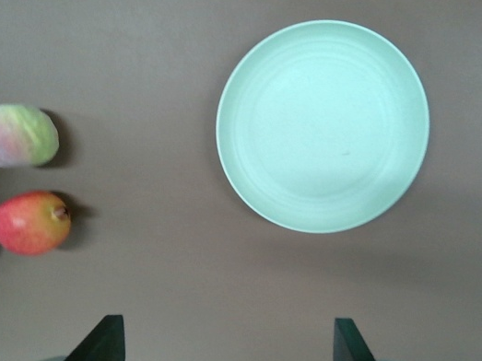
Turning the camera which way, right or left, would succeed in moving the apple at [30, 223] toward the centre of the frame?
left
To slide the green plate at [323, 117] away from the centre of the photo, which side of it should I push, left or right?
left
